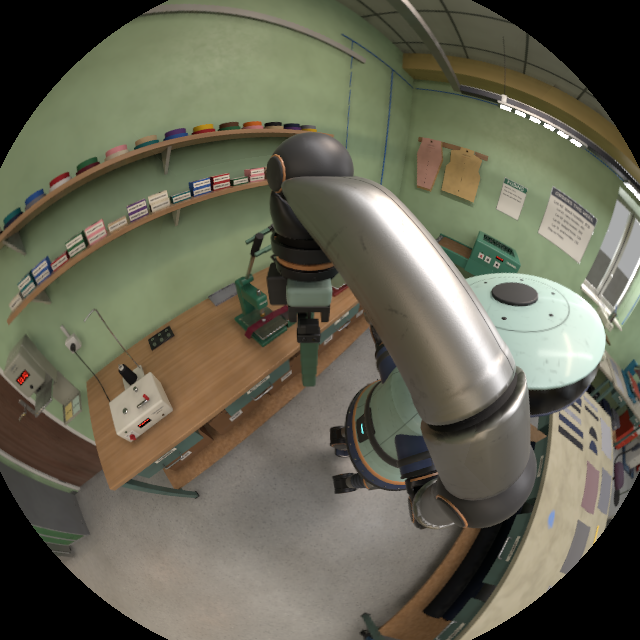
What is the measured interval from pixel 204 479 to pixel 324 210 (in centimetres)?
179.4

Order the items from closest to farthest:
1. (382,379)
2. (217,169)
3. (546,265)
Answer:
(382,379) < (217,169) < (546,265)

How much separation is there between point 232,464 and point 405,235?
1.718m

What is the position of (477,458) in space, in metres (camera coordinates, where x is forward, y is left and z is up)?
(0.070, -0.079, -0.069)

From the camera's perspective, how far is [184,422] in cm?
66.2

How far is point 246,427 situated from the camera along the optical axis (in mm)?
1229

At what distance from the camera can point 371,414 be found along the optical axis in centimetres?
47.8

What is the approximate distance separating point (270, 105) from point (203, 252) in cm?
97.3

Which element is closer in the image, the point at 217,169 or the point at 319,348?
the point at 217,169

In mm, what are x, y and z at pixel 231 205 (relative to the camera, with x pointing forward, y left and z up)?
(1021, 503, 651)

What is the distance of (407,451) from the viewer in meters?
0.329

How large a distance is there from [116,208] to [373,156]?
2.146 meters

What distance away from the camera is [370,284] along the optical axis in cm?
10.1

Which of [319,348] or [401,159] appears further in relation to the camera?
[401,159]

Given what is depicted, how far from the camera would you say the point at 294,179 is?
116 millimetres

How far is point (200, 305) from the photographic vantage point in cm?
115.7

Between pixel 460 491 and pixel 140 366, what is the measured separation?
1.238 meters

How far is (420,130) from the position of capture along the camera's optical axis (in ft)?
5.549

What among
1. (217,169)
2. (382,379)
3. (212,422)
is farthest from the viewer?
(212,422)

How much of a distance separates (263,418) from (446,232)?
9.516 ft

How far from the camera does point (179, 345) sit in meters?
0.933

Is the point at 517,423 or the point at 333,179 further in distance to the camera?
the point at 333,179

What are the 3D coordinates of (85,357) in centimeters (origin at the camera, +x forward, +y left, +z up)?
(64.8, 129.9, -20.8)
